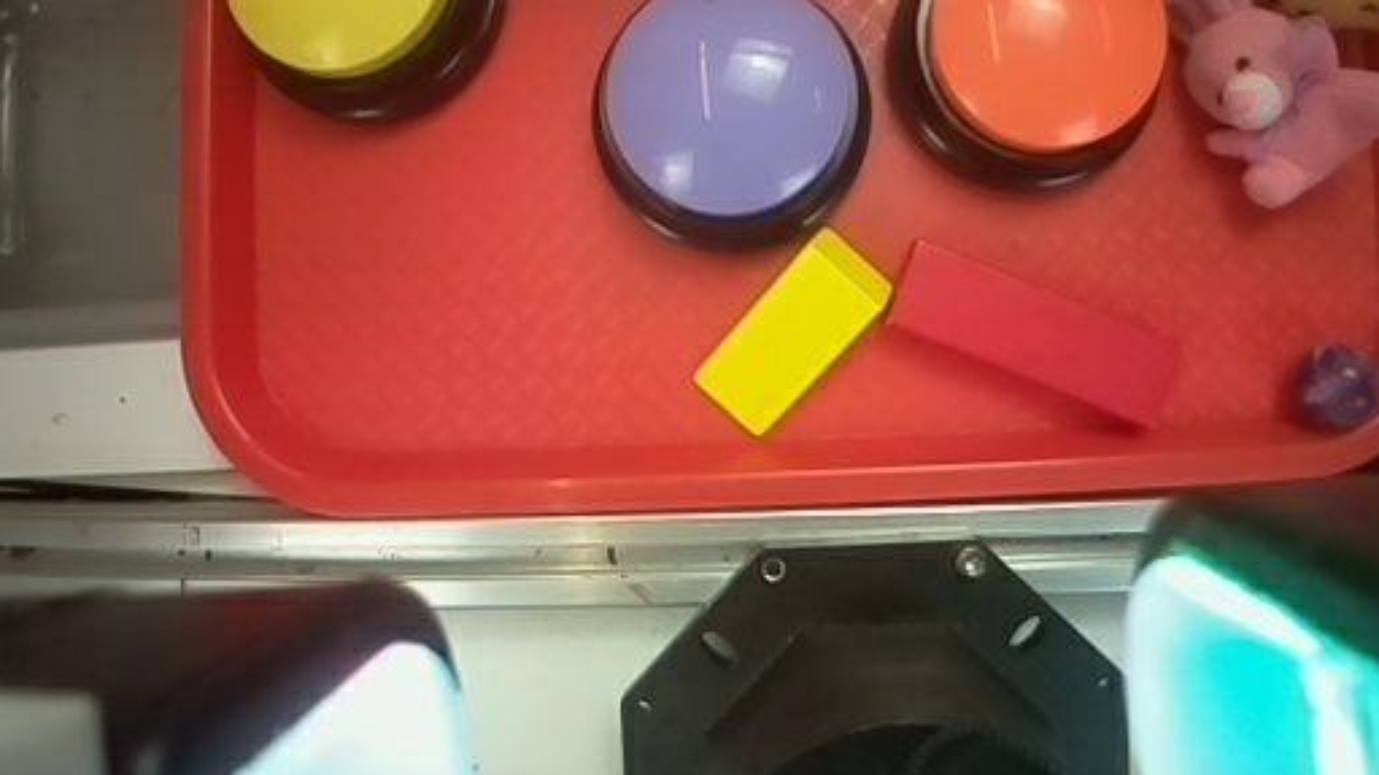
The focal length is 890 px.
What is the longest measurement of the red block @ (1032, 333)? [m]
0.091

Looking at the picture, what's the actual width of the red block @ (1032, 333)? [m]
0.027

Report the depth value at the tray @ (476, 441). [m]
0.283

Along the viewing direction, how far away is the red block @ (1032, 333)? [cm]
27.4

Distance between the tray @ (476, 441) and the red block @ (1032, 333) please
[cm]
17.9

